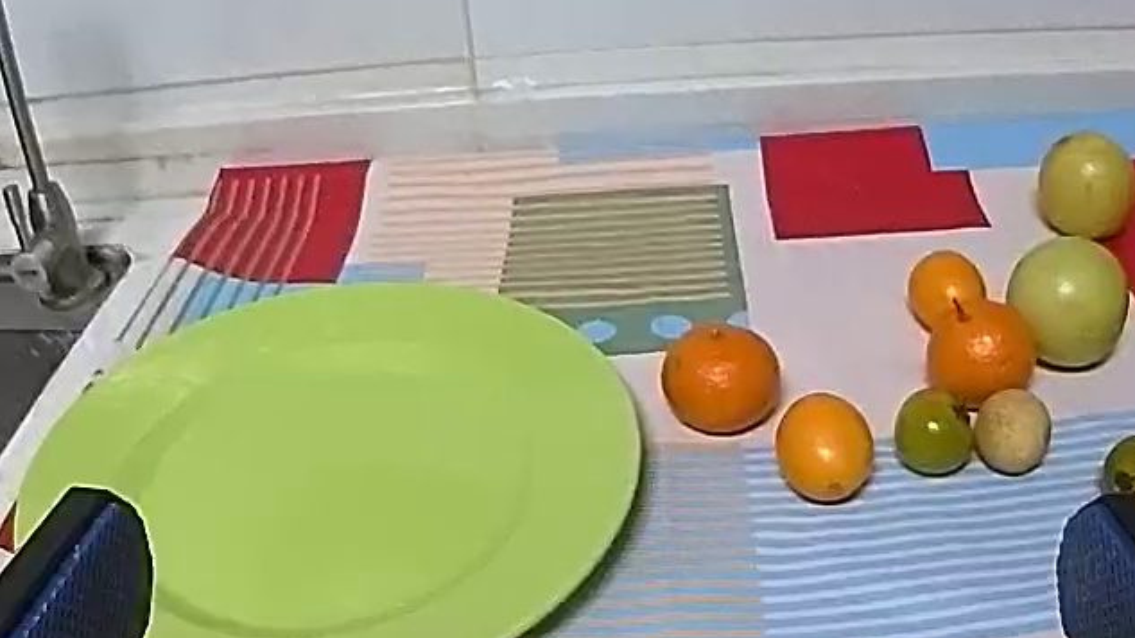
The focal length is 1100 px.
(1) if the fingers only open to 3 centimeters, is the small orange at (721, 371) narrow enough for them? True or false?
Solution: false
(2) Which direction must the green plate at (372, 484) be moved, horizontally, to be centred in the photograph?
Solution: right
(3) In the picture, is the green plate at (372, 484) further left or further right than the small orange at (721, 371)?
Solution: left
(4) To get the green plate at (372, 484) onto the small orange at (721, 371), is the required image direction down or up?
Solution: up
